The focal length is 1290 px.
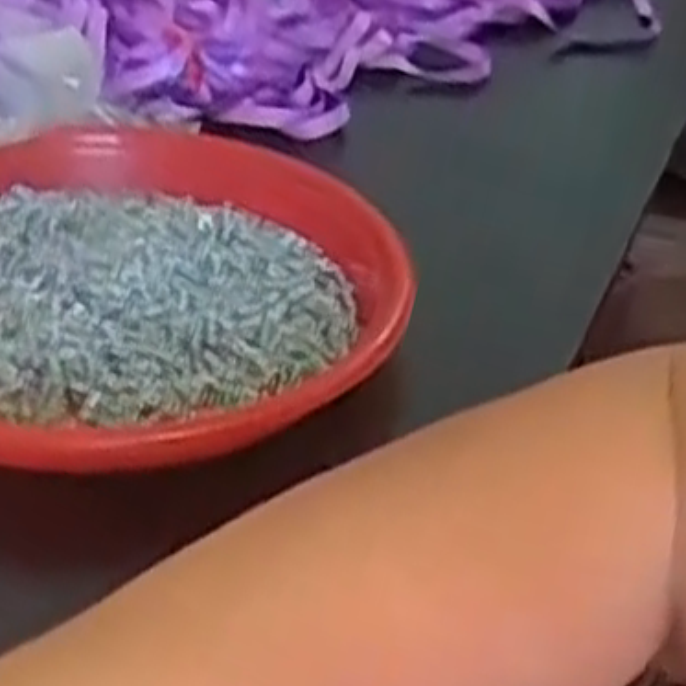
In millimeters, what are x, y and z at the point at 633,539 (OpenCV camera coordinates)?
(69, 47, 310)

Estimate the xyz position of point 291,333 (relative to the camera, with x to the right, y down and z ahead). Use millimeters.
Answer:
(-20, -3, 496)

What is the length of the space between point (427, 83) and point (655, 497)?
1.539 ft

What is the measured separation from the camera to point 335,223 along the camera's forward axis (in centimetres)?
56.3

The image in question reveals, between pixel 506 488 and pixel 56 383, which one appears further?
pixel 56 383

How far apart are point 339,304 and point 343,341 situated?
2.7cm

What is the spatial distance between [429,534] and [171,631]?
0.223 ft

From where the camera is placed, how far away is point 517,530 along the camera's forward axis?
1.005ft

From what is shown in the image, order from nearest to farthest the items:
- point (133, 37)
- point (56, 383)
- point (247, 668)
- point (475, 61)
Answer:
point (247, 668) → point (56, 383) → point (133, 37) → point (475, 61)

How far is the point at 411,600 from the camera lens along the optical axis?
0.288 metres

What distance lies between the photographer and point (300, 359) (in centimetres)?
48.7

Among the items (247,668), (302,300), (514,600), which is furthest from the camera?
(302,300)

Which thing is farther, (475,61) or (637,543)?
(475,61)

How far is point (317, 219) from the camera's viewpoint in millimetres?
573

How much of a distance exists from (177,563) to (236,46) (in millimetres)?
420

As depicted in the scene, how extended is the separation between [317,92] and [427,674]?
1.509 feet

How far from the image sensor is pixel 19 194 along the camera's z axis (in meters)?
0.567

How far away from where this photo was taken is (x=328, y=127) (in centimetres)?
67.4

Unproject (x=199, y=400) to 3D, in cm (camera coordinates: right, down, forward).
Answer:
(-5.2, 2.1, 46.5)

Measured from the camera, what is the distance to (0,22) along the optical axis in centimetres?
60.0

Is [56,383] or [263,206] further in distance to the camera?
[263,206]

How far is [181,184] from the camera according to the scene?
59.3 cm

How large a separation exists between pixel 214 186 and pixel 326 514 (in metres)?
0.308
